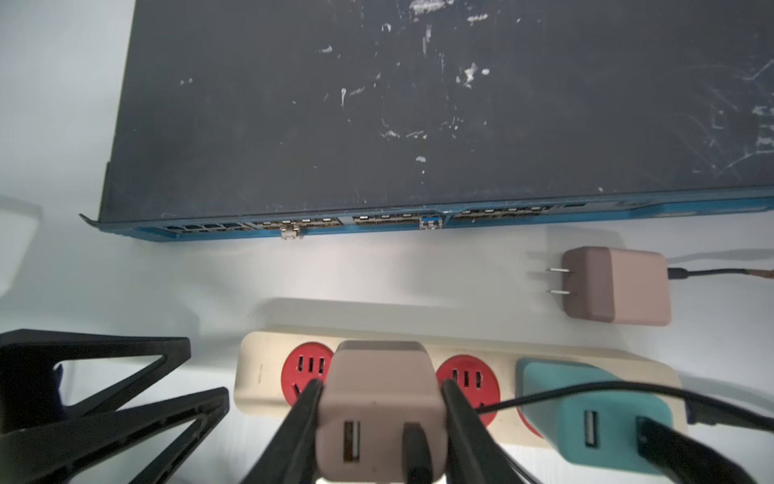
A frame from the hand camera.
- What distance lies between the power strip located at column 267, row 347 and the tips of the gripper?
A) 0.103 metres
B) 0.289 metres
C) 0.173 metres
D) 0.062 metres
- A)
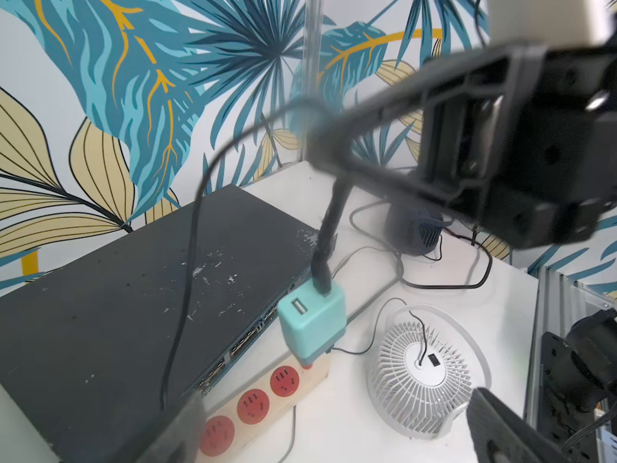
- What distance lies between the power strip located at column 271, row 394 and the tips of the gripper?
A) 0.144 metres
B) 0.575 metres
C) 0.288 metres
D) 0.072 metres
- C)
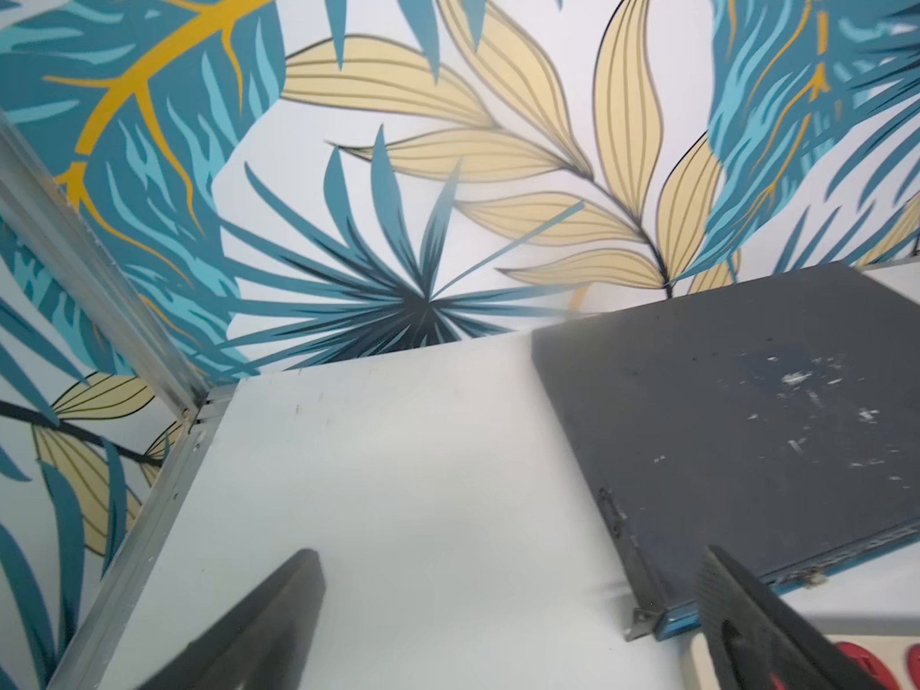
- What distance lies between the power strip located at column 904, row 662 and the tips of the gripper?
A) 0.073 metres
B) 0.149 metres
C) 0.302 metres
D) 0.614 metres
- C)
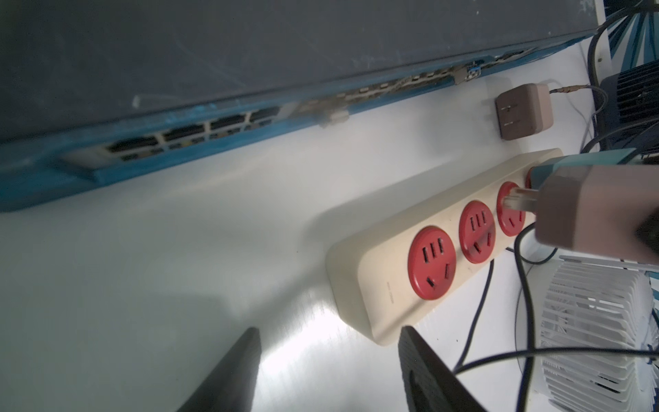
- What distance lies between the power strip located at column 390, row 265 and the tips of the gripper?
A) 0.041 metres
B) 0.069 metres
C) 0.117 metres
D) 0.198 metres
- A)
